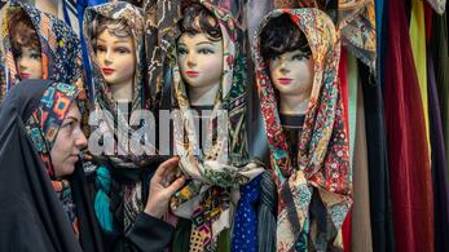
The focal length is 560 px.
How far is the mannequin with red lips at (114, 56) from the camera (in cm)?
180.8
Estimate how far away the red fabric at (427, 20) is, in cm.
187.0
